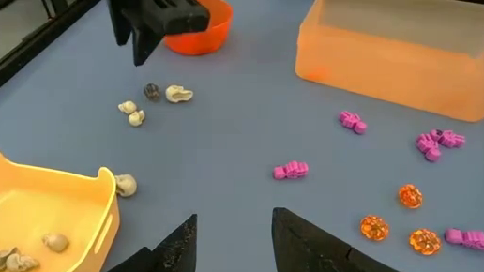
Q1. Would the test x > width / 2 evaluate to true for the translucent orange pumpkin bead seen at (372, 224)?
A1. yes

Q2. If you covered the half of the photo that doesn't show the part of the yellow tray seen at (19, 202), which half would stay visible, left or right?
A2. left

